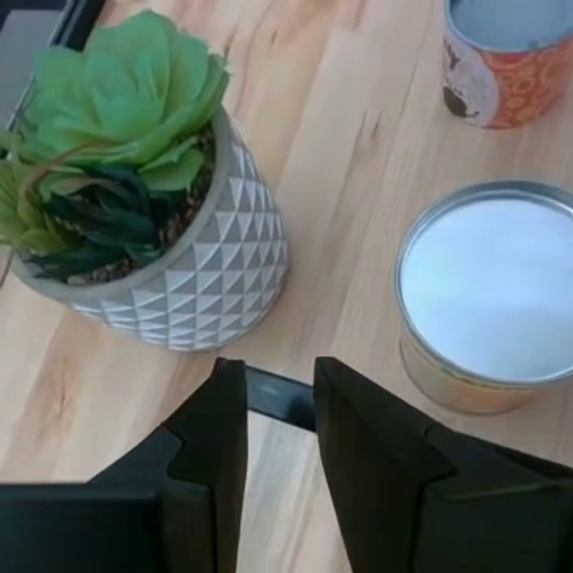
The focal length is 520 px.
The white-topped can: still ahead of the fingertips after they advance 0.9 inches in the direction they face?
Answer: yes
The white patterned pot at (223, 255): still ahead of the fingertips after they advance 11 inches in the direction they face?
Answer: no
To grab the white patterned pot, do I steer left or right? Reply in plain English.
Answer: Pretty sure it's left.
